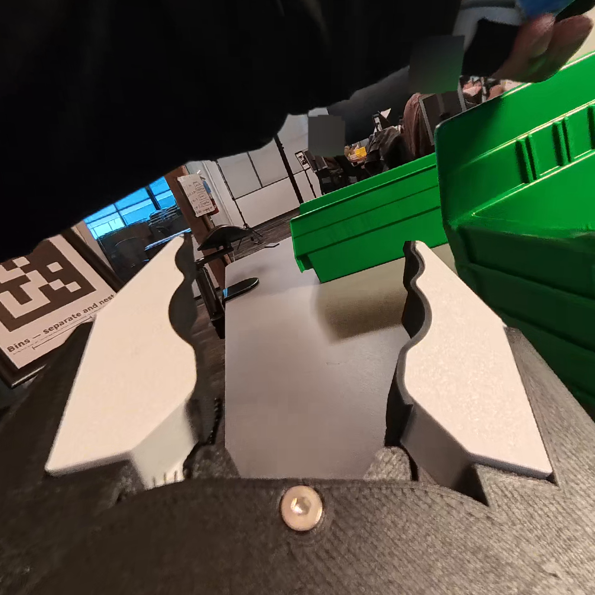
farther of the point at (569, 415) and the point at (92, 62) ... the point at (92, 62)
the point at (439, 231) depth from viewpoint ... 43 centimeters
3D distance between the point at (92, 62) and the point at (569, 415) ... 17 centimeters
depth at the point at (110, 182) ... 15 centimeters
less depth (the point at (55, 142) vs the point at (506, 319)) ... the point at (55, 142)
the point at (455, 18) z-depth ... 12 centimeters
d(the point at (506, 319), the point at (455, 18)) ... 14 centimeters
